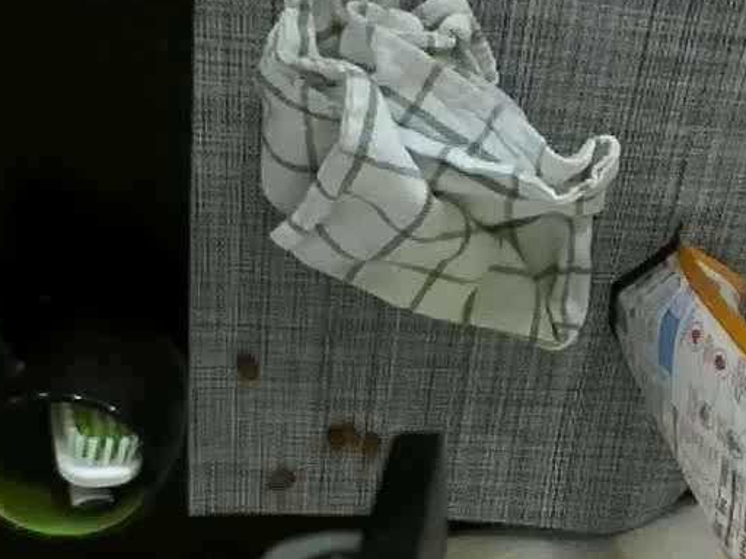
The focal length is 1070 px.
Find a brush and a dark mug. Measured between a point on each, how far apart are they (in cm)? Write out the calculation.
Brush: pixel (95, 446), depth ≈ 50.1 cm
Dark mug: pixel (40, 511), depth ≈ 53.1 cm
Gap in the image plane ≈ 5.3 cm
Depth gap = 53.1 − 50.1 = 3.0 cm
Straight-line distance = √(gap in the image plane² + depth gap²) = √(5.3² + 3.0²) = 6.1 cm
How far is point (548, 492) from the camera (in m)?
0.715
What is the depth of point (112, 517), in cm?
53.4
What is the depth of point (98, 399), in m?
0.492
